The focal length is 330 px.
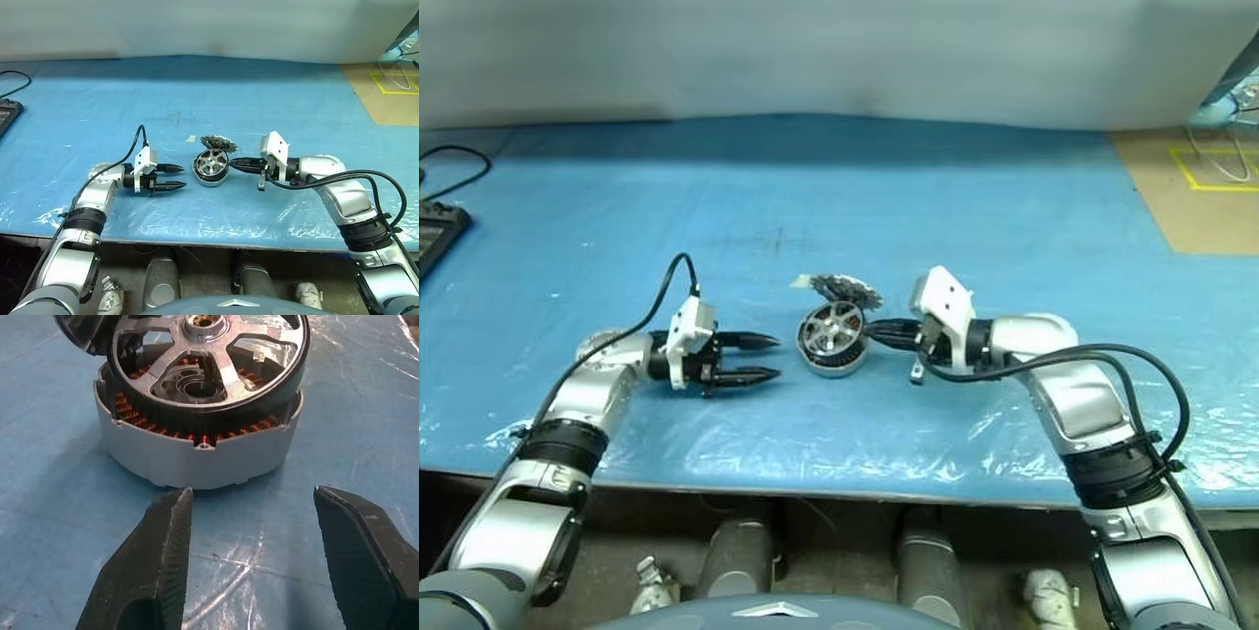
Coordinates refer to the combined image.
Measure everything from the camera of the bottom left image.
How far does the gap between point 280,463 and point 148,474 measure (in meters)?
0.07

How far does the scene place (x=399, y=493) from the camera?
14.9 cm

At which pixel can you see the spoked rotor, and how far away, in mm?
[207, 338], 127 mm

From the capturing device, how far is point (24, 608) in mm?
102

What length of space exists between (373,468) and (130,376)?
12.4 cm

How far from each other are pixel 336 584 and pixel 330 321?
29.2 centimetres

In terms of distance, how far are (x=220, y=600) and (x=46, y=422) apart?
0.419 feet

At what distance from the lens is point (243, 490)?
0.14 metres

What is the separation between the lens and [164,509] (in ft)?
0.30

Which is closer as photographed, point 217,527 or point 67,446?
point 217,527

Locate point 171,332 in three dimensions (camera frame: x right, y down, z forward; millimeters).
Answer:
(-15, -56, 130)

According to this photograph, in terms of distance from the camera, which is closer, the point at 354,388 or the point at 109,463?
the point at 109,463

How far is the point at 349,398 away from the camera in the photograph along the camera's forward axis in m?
0.21

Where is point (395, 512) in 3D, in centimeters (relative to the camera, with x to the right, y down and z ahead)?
(8.2, 1.8, 14.1)

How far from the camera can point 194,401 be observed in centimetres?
12.5

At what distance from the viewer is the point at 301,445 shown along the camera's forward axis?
170 millimetres

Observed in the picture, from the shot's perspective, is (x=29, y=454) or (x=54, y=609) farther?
(x=29, y=454)

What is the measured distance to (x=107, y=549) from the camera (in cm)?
11.9

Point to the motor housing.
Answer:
(201, 447)
